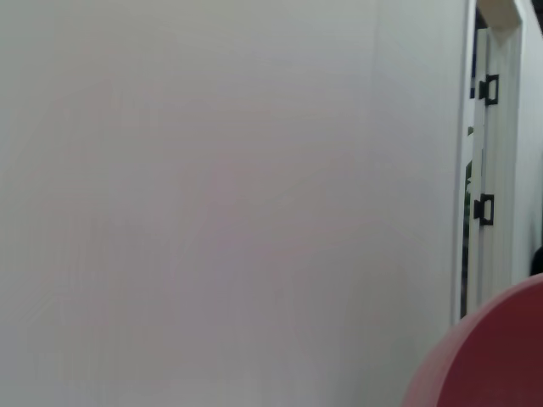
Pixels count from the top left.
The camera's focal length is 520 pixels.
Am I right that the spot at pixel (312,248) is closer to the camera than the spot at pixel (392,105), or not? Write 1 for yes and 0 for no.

1

